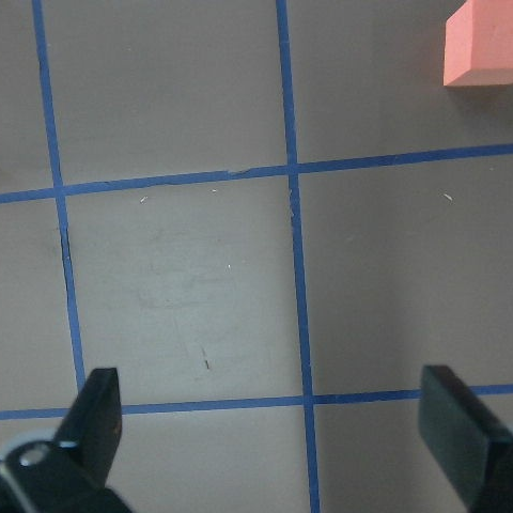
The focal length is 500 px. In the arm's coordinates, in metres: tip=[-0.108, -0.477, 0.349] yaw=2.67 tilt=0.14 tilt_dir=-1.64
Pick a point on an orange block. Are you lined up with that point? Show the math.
Orange block: at (494, 36)
Spot straight below the gripper: (271, 265)
Offset right in the image ≈ 0.184 m
Offset up in the image ≈ 0.194 m
Image right, in the arm's axes = (cos(yaw), sin(yaw)) = (cos(2.67), sin(2.67)) = (-0.891, 0.454)
Image up, in the arm's axes = (-sin(yaw), cos(yaw)) = (-0.454, -0.891)
Move = offset right · image right + offset up · image up = 0.184 · (-0.891, 0.454) + 0.194 · (-0.454, -0.891) = (-0.252, -0.089) m
Goal = tip + move = (-0.108, -0.477) + (-0.252, -0.089) = (-0.360, -0.566) m
Distance to move = √((-0.252)² + (-0.089)²) = 0.267 m
Lined up (within 0.02 m)? 0.267 ≥ 0.02, so no
